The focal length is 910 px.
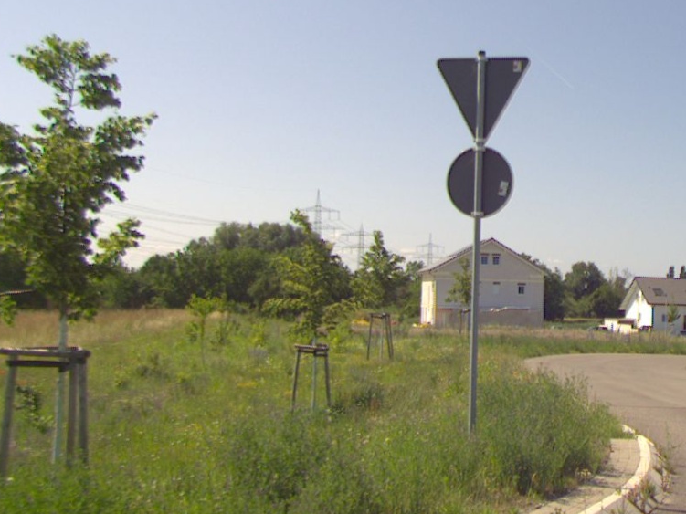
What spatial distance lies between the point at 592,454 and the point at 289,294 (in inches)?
472

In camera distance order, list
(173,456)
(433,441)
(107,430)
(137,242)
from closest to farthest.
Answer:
(433,441) → (137,242) → (173,456) → (107,430)

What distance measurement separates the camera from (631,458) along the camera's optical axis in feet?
27.1

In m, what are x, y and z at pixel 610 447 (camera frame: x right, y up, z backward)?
(2.73, -1.88, -8.91)

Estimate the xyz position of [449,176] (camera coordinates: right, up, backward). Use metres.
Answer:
(0.94, 0.68, -7.96)

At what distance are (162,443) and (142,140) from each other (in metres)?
8.47

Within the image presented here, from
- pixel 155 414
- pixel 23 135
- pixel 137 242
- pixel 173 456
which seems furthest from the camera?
pixel 155 414

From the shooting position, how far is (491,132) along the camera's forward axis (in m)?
7.95

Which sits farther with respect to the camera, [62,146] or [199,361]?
[199,361]

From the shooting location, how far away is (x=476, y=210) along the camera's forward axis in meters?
7.86

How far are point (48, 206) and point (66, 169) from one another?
0.43 m

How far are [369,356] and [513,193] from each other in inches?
935

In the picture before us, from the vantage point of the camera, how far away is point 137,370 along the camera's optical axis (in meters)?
27.1

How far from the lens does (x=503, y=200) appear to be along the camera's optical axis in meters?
7.80

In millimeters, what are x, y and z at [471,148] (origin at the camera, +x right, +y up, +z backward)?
(1133, 922, -7955)

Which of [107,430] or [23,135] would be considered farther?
[107,430]

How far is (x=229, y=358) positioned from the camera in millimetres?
29851

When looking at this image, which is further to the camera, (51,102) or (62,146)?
(51,102)

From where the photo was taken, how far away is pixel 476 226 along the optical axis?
7.82 m

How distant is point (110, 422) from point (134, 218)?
340 inches

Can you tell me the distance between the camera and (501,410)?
772 centimetres

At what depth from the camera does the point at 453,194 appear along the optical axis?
802 cm

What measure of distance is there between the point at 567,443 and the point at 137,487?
14.1 feet
